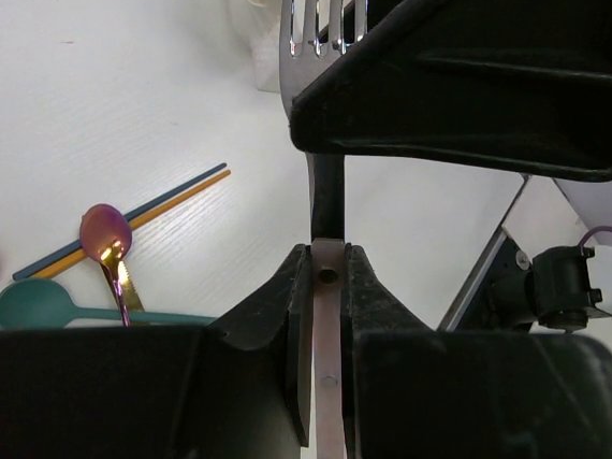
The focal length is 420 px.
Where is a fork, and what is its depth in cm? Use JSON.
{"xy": [304, 60], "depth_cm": 12.5}
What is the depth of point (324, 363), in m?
0.133
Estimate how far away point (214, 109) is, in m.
0.417
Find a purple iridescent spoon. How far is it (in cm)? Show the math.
Position in the image: (105, 238)
Edge pixels: (91, 208), (140, 300)
Size in the image = √((140 − 91)² + (300 − 208)²) = 104 px
Physical size ≈ 8.1 cm
Distance from the camera = focal length × physical size / size in the image = 420 × 8.1 / 104 = 32.7 cm
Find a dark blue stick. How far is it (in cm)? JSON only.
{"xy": [72, 246], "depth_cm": 31.0}
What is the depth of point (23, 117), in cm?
32.2
